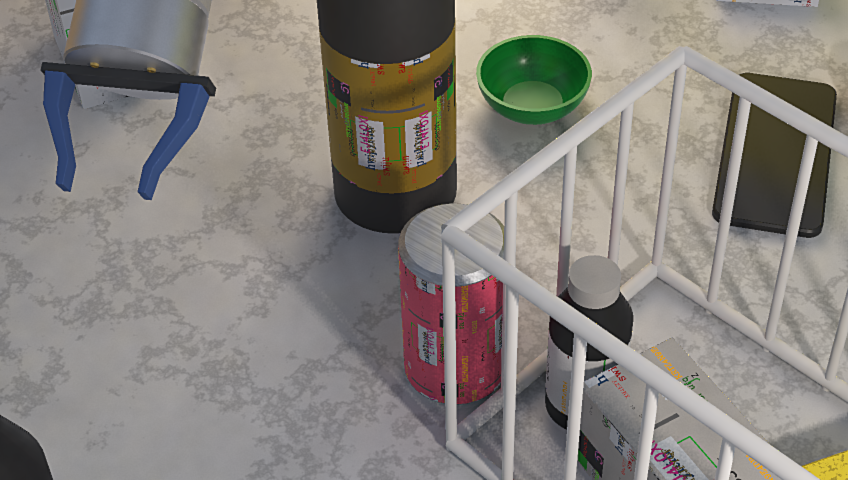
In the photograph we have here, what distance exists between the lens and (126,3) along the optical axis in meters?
0.880

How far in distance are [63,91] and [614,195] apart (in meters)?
0.333

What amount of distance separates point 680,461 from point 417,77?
296 millimetres

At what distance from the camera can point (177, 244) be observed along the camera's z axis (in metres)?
1.104

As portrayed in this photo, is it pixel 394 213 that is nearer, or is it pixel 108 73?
pixel 108 73

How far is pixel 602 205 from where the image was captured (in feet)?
3.675

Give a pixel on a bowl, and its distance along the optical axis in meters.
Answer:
[533, 78], 1.206 meters

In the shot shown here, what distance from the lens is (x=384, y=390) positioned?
101.3 cm

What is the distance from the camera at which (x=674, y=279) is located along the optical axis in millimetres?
1057

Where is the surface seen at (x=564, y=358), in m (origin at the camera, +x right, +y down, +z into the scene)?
(0.083, 0.070, 0.941)

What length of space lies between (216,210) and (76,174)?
11.2 centimetres

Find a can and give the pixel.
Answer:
(470, 308)

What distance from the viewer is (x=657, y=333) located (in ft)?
3.412

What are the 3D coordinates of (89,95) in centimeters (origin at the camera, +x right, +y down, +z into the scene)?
(-25.1, -10.9, 119.3)

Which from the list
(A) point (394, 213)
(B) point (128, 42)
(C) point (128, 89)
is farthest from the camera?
(A) point (394, 213)

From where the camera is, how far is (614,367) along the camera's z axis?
0.930 metres

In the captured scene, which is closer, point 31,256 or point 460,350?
point 460,350

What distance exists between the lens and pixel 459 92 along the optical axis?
3.951 feet

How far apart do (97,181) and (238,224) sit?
11.5 cm
